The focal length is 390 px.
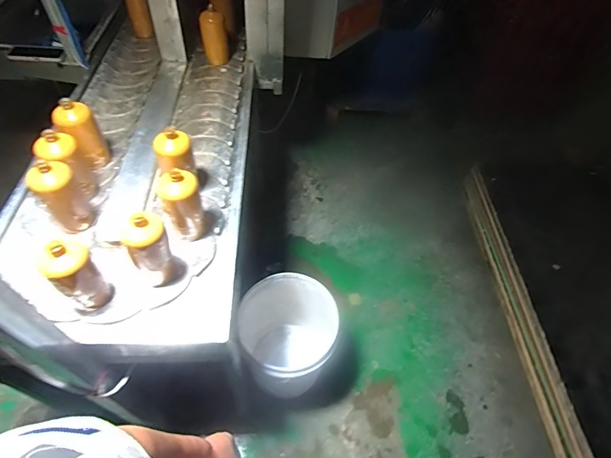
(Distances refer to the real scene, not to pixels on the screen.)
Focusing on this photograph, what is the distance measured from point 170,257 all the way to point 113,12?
3.943ft

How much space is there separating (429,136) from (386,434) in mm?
1574

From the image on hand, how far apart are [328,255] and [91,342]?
1.120 meters

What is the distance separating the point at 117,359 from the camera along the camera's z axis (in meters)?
0.835

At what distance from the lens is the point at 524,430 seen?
1.338 m

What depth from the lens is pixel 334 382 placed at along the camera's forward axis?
1429mm

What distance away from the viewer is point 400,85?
2192 millimetres

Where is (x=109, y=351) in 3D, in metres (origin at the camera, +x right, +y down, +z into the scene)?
(-0.394, 0.247, 0.817)

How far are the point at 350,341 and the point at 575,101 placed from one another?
1.543 m

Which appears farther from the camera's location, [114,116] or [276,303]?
[276,303]

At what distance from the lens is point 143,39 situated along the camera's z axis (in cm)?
144.3

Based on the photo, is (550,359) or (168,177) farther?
(550,359)

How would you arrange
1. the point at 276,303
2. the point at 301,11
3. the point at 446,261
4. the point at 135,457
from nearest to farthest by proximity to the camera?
the point at 135,457 < the point at 276,303 < the point at 301,11 < the point at 446,261

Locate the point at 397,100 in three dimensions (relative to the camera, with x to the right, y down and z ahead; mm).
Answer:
(534, -743, 2229)

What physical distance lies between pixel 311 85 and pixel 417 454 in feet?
5.927

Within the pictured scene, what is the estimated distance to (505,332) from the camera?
156.2 centimetres

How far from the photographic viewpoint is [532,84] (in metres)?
1.957

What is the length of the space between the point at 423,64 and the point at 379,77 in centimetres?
24.4

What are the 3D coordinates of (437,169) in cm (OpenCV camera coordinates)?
(74.9, -33.5, 218.7)

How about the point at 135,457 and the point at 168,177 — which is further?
the point at 168,177

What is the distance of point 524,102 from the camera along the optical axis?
196.5cm

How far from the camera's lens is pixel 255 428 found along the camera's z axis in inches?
51.74

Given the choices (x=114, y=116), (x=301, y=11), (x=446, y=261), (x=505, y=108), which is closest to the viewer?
(x=114, y=116)
